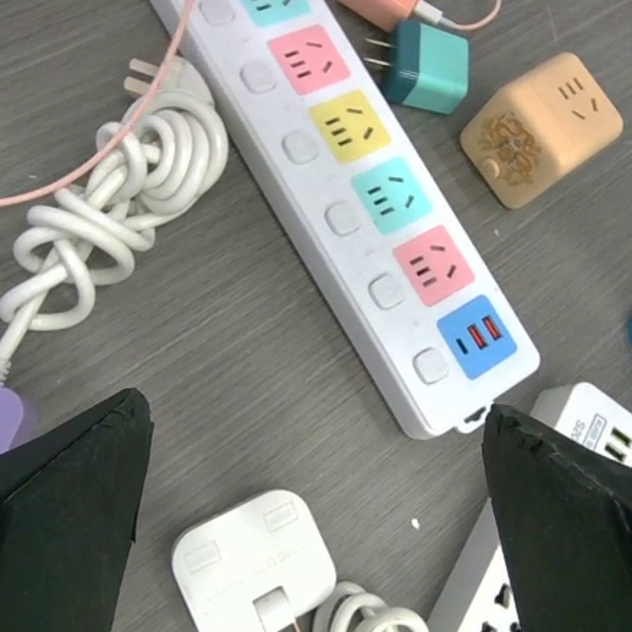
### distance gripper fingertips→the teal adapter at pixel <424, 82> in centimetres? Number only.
26.1

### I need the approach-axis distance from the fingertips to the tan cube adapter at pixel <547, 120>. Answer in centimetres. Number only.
21.1

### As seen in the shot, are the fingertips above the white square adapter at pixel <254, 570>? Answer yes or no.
Yes.

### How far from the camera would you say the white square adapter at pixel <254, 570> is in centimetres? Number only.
27.2

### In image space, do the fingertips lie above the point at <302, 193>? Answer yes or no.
No.

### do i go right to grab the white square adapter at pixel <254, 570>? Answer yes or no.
No.

